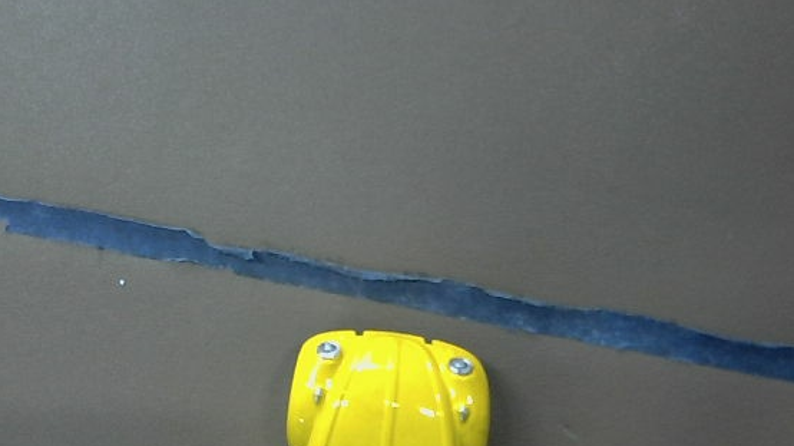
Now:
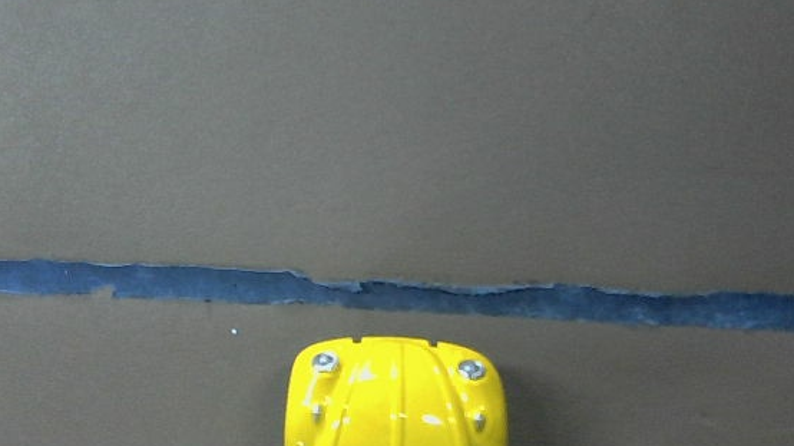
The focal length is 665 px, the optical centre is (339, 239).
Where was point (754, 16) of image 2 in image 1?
[676, 46]
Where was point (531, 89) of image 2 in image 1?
[449, 85]
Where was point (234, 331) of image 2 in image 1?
[122, 282]
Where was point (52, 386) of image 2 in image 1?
out of view
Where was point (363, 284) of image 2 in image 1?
[256, 253]
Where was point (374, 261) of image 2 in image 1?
[272, 233]
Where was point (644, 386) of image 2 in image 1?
[516, 392]
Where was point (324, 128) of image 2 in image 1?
[241, 93]
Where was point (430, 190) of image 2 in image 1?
[337, 170]
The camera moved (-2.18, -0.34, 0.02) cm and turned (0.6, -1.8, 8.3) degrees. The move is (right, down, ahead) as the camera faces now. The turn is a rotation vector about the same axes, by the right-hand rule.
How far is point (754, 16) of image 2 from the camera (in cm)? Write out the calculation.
In image 1: (676, 46)
Lens distortion: small
Corrected for the turn = (676, 46) rotated by (-0.6, 1.8, -8.3) degrees = (670, 2)
Disparity in x = 670 - 754 = -84 px
Pixels from centre = 670 - 339 = 331 px
Depth = (focal length × move right - pixels from centre × move ahead) / disparity = (665 × (-2.18) - 331 × 0.02) / (-84) = (-1449.7 - 6.62) / (-84) = -1456.32 / (-84) = 17.3 cm
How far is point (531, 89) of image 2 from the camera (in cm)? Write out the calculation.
In image 1: (449, 85)
Lens distortion: small
Corrected for the turn = (449, 85) rotated by (-0.6, 1.8, -8.3) degrees = (447, 76)
Disparity in x = 447 - 531 = -84 px
Pixels from centre = 447 - 339 = 108 px
Depth = (focal length × move right - pixels from centre × move ahead) / disparity = (665 × (-2.18) - 108 × 0.02) / (-84) = (-1449.7 - 2.16) / (-84) = -1451.86 / (-84) = 17.3 cm
